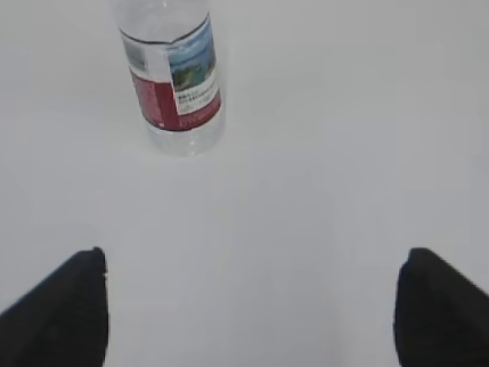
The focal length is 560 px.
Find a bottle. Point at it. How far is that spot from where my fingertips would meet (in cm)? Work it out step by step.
Where the fingertips would meet: pixel (247, 268), depth: about 12.1 cm
Bottle: pixel (161, 9), depth: about 33.4 cm
Ahead = object depth - fingertip depth = 33.4 - 12.1 = 21.3 cm
Right of the fingertips: about -5.4 cm
Down from the fingertips: about -11.0 cm
Straight-line distance = sqrt(ahead^2 + right^2 + down^2) = sqrt(21.3^2 + (-5.4)^2 + (-11.0)^2) = 24.6 cm
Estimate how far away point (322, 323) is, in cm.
34.8
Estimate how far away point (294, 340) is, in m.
0.34
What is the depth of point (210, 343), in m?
0.34
